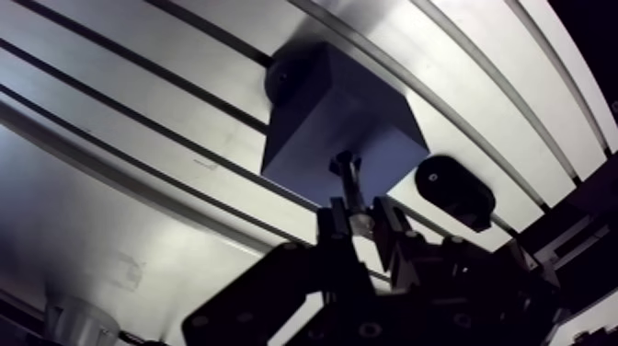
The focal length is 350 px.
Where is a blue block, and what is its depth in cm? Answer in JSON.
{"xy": [322, 110], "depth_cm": 18.4}
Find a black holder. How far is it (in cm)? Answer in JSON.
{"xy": [453, 190], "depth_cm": 28.7}
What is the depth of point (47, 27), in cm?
21.3
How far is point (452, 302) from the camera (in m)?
0.088
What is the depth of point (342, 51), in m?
0.230
